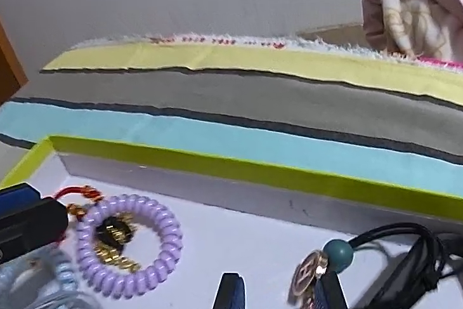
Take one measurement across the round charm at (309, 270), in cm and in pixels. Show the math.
Physical size ≈ 2.0 cm
Endpoints: (292, 288), (325, 255)
Apparent size = √((325 - 292)² + (288 - 255)²) = 47 px
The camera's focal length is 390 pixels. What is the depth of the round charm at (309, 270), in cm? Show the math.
Distance from the camera = focal length · physical size / apparent size = 390 · 2.0 / 47 = 16.6 cm
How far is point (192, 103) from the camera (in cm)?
26.1
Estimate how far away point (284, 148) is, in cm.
21.9
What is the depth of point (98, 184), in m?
0.218
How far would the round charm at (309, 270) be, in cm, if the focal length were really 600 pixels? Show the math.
Distance from the camera = focal length · physical size / apparent size = 600 · 2.0 / 47 = 25.5 cm
